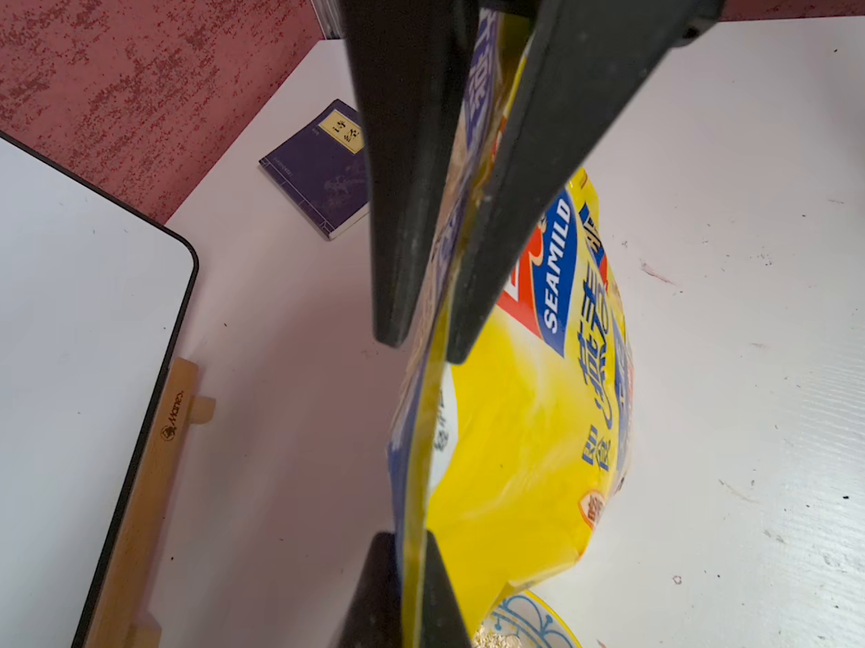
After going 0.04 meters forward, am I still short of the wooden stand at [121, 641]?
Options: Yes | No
Yes
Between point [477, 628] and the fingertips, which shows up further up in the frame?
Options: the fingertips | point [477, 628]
the fingertips
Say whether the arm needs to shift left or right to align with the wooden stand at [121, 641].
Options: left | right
left
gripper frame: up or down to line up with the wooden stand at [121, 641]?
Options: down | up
down
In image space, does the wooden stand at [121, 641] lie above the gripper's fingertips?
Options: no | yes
no
